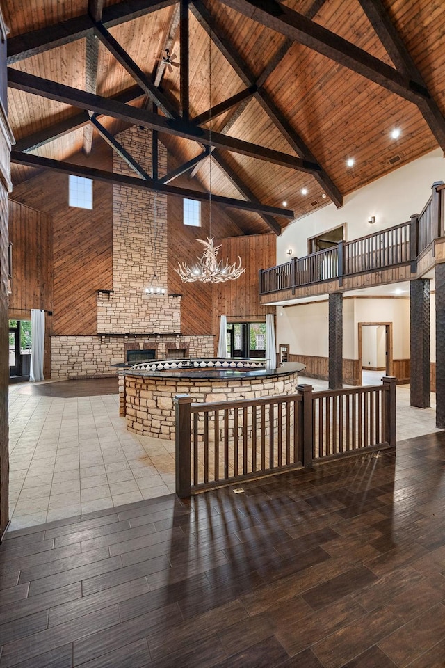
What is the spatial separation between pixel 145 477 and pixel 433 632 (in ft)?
8.14

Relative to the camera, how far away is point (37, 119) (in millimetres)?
7574

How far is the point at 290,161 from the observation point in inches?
327

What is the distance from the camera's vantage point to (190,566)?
1894 millimetres

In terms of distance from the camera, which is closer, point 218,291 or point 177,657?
point 177,657

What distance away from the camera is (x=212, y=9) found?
6832 mm

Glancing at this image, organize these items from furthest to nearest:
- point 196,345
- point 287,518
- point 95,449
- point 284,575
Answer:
point 196,345 > point 95,449 > point 287,518 > point 284,575

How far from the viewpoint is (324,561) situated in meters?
1.93

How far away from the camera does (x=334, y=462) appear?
11.2 feet

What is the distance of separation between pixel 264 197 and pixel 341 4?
581 cm

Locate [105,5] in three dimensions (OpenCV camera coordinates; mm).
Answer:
(-2145, -6016, 5637)

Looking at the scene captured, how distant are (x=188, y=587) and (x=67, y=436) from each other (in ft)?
11.3

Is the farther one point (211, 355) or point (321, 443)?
point (211, 355)

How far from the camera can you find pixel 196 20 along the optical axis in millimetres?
7211

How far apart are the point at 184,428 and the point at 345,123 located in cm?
823

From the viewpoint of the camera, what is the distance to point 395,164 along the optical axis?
7484mm

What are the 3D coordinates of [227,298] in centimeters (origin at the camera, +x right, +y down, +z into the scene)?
(21, -142, 1244)

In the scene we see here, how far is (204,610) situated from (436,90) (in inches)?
336

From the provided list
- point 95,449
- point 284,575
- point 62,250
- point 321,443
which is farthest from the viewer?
point 62,250

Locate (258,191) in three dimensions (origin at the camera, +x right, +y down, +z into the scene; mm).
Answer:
(1305, -5208, 11219)

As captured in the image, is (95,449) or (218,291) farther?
(218,291)

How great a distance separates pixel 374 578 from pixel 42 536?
222cm

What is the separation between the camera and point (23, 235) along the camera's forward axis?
8.89 meters
